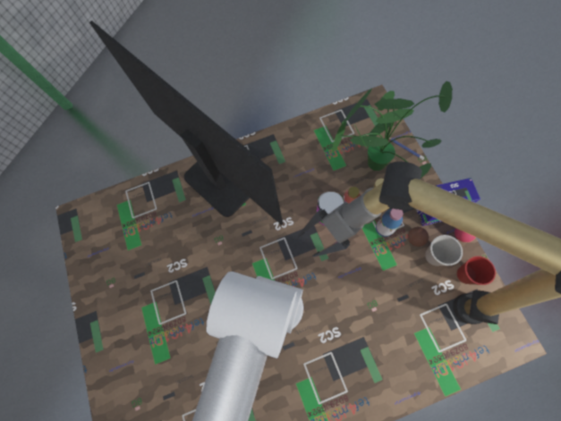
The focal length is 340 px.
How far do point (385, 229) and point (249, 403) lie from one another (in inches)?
24.12

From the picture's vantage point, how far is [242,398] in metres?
0.459

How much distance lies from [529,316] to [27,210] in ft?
9.721

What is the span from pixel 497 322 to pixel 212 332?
688mm

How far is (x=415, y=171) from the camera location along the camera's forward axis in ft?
1.893

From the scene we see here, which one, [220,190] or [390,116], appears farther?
[220,190]

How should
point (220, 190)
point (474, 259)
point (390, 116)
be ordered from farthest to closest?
1. point (220, 190)
2. point (474, 259)
3. point (390, 116)

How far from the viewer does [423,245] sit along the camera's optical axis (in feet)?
3.127

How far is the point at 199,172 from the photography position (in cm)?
109.5

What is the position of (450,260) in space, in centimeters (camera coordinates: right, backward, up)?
(46.6, -92.1, -13.7)

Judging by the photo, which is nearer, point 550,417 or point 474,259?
point 474,259

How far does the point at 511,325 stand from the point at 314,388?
55.0cm

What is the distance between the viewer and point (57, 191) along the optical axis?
85.08 inches

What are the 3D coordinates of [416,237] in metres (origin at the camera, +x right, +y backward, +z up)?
(0.378, -0.935, -0.074)

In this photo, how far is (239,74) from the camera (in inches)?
93.04

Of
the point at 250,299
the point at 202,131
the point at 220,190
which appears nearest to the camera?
the point at 250,299

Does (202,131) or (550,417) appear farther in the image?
(550,417)

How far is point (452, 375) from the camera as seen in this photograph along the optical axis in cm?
86.6

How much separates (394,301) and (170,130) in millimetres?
1858

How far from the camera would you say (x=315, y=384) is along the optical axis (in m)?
0.881

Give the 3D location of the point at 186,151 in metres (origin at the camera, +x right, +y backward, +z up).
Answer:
(-0.610, -2.192, 0.384)

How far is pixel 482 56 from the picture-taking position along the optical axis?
2.273m

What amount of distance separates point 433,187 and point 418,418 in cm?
155.5
